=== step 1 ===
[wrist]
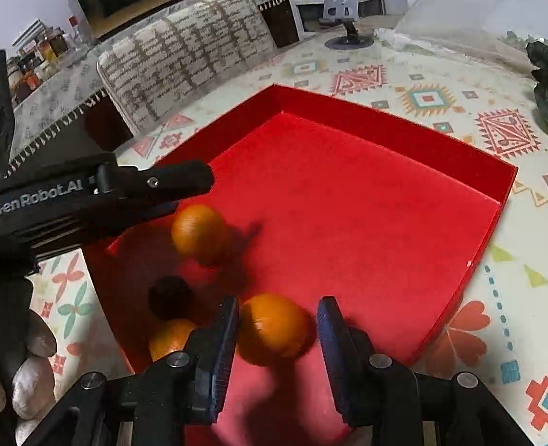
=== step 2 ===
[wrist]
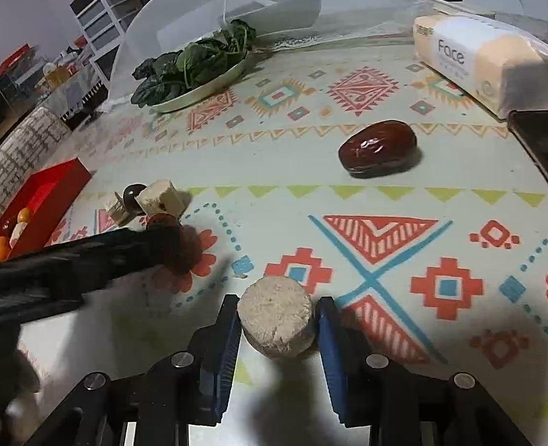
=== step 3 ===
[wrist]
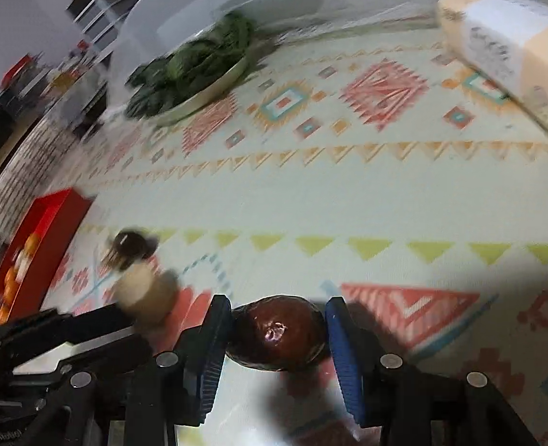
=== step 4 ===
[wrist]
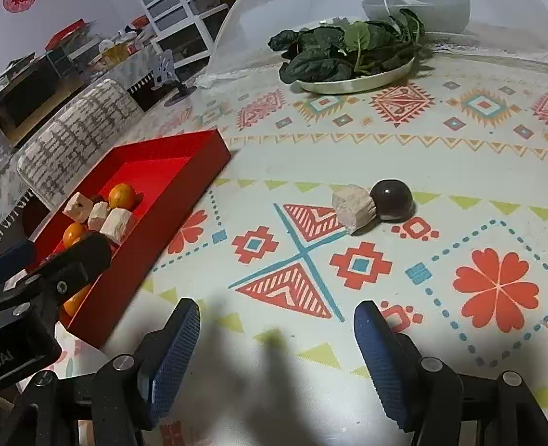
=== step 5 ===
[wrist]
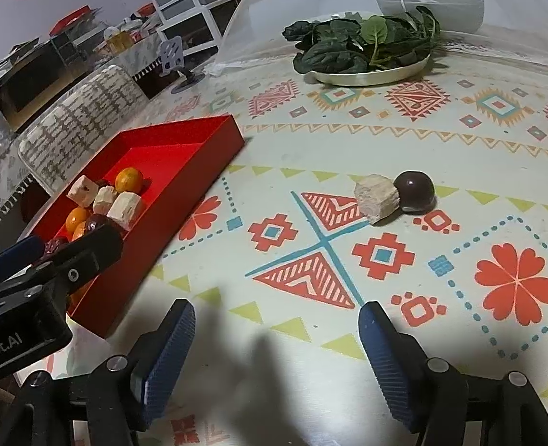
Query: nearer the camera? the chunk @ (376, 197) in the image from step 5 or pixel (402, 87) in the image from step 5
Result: the chunk @ (376, 197) in the image from step 5
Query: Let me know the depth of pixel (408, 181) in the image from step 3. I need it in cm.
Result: 15.3 centimetres
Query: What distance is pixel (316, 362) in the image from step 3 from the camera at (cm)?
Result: 12.2 centimetres
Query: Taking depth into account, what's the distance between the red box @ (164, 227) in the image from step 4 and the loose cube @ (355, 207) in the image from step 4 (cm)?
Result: 16.2 centimetres
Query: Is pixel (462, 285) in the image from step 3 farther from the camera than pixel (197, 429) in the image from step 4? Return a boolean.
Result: false
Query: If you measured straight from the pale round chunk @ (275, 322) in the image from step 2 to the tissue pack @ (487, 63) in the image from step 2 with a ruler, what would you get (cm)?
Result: 22.7 centimetres
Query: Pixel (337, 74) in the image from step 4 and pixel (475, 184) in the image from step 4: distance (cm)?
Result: 21.1 centimetres
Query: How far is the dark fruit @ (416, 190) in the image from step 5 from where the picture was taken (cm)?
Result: 16.2 centimetres
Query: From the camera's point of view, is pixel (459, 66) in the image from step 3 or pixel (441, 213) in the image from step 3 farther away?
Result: pixel (459, 66) in the image from step 3
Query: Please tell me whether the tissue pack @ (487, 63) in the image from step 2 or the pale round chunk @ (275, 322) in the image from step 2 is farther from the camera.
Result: the tissue pack
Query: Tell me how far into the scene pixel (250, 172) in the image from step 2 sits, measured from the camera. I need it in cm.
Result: 22.8 centimetres
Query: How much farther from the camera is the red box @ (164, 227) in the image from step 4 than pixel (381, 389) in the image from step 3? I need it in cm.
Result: 17.6 centimetres
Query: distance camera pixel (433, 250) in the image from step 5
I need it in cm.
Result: 15.6 centimetres
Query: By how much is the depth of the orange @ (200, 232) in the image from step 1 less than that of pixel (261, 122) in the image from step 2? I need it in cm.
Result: 9.8 centimetres
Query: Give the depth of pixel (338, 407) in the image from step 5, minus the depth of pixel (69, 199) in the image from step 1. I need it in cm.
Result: 3.9 centimetres
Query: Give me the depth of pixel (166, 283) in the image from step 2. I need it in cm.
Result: 18.4 centimetres
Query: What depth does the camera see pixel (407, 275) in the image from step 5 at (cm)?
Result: 15.2 centimetres
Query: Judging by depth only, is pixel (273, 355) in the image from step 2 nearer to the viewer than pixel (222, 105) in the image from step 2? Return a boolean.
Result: true
